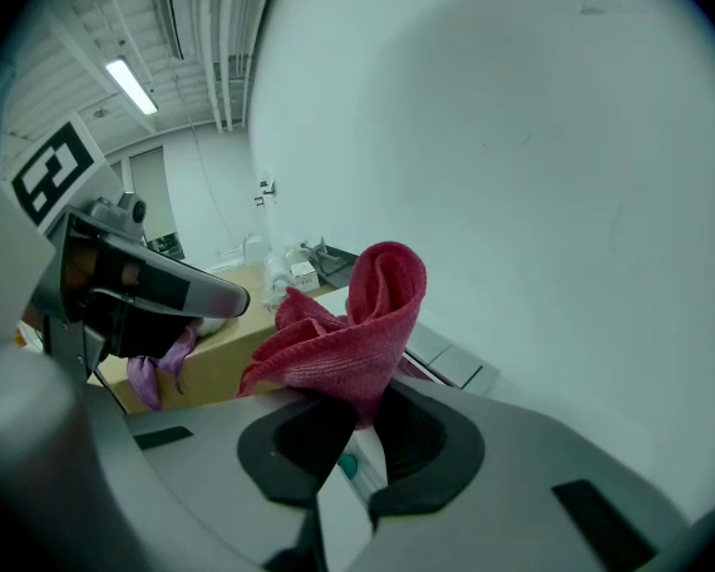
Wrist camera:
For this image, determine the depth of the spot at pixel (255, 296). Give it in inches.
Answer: 19.6 in
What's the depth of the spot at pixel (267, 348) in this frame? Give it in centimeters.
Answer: 10.1 cm
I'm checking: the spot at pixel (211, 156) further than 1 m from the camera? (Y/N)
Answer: Y
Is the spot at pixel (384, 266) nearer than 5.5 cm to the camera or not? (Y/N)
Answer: N
